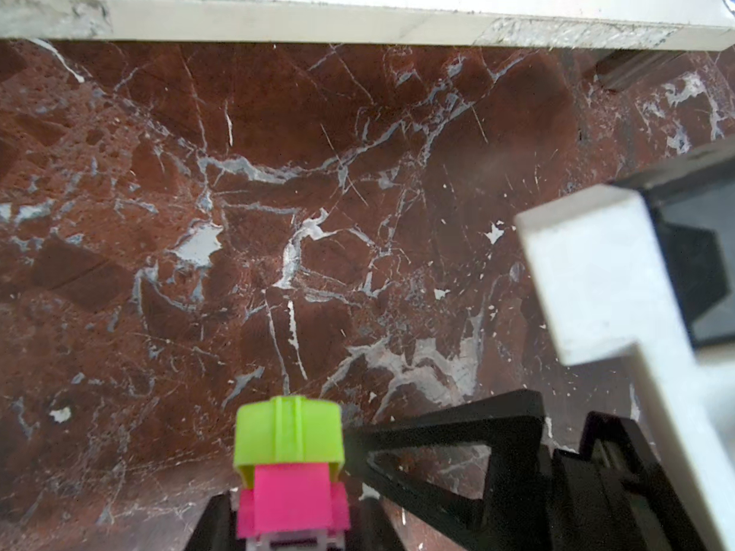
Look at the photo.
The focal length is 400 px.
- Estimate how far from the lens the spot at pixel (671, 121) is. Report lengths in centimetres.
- 33 cm
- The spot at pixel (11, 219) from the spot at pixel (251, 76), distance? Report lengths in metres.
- 0.12 m
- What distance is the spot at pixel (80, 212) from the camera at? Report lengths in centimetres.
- 14 cm
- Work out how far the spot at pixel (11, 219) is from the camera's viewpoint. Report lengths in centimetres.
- 13 cm
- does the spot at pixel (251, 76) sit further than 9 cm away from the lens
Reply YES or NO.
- YES
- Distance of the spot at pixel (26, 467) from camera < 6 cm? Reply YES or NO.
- NO
